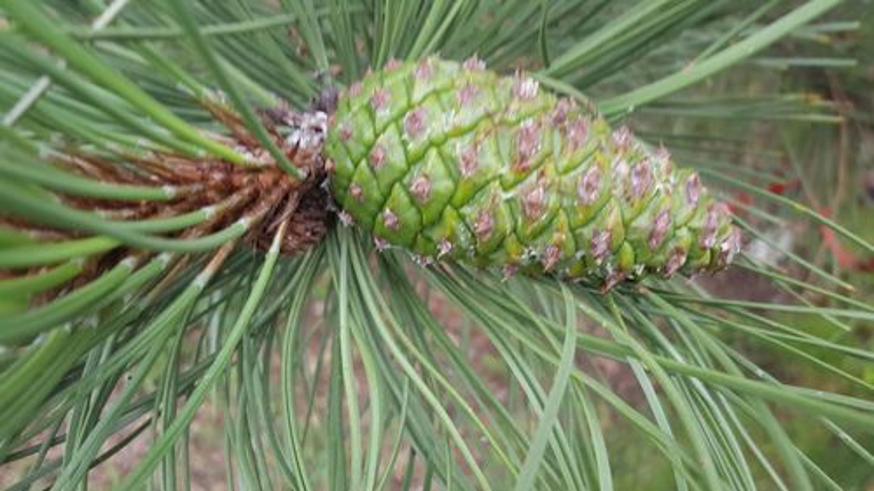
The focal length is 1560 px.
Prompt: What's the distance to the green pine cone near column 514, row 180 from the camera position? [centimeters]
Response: 33.2

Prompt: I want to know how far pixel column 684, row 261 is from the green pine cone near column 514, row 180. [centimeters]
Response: 4.4

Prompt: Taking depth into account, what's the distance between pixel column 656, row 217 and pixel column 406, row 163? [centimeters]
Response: 5.6

